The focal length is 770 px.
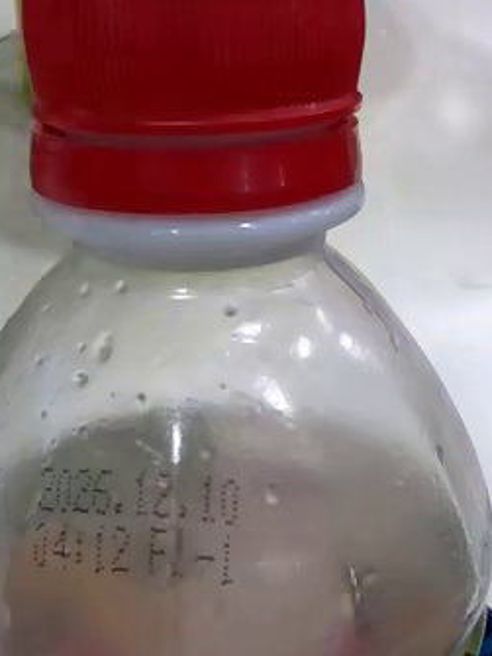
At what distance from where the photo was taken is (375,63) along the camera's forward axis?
0.627 meters

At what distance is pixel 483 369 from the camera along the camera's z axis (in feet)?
1.444

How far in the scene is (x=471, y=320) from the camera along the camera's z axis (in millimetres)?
463

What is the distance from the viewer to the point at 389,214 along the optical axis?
1.671 ft

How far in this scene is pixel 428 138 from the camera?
57.5cm

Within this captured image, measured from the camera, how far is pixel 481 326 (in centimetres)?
46.2

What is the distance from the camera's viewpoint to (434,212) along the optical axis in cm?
52.2
